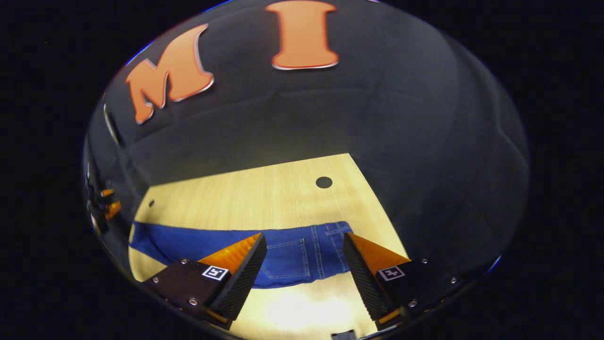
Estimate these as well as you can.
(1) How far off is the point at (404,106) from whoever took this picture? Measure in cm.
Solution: 34.6 centimetres
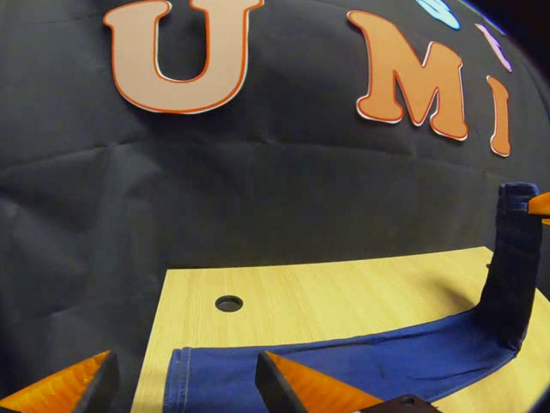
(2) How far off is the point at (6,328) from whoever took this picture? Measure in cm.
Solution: 30.6 centimetres
